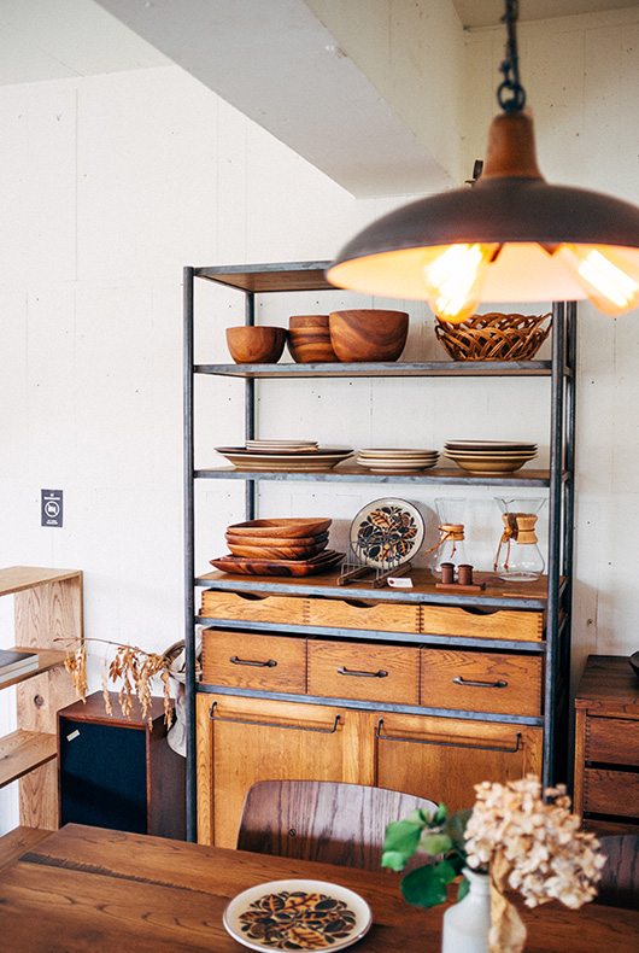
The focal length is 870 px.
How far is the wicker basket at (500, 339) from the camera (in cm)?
243.0
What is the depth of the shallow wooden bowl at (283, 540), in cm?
265.4
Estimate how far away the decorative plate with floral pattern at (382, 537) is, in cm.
281.1
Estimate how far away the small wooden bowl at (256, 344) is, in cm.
265.6
